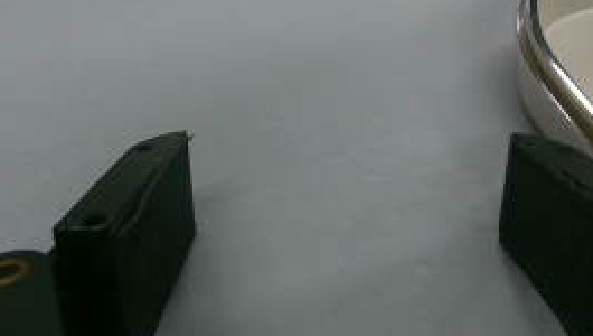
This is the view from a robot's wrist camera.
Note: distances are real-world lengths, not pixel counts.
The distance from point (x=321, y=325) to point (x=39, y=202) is 7.3 cm.
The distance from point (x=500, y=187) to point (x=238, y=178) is 6.6 cm.
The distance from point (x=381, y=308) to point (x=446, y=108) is 5.6 cm.
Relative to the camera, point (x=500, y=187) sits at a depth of 12.1 cm.
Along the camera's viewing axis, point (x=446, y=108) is 13.1 cm out.
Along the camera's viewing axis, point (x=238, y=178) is 12.2 cm out.
